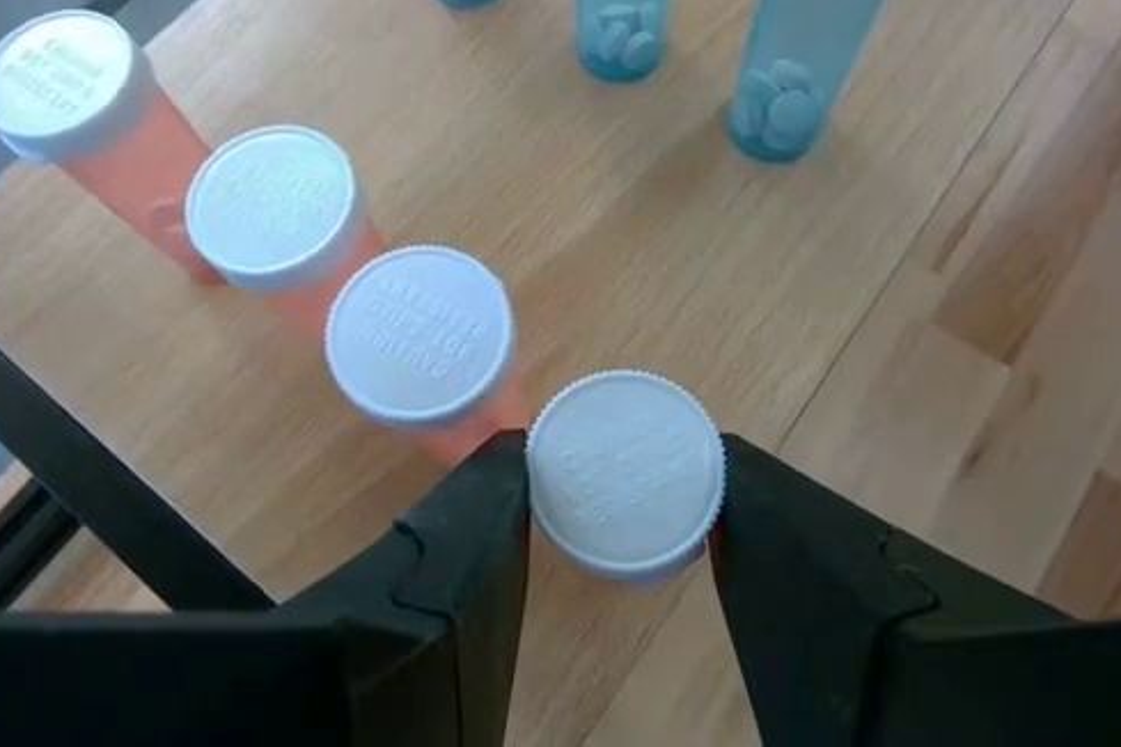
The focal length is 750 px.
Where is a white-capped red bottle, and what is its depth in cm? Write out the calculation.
Location: (622, 468)
Edges: (625, 372), (625, 580)
Size in pixels = 580 - 372 = 208 px
Real size ≈ 2.7 cm
Depth = focal length · real size / size in pixels = 750 · 2.7 / 208 = 9.7 cm
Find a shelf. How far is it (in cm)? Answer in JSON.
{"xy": [924, 195], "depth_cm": 17.2}
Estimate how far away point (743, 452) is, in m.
0.10
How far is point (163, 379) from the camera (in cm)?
16.6
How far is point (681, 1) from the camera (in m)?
0.19
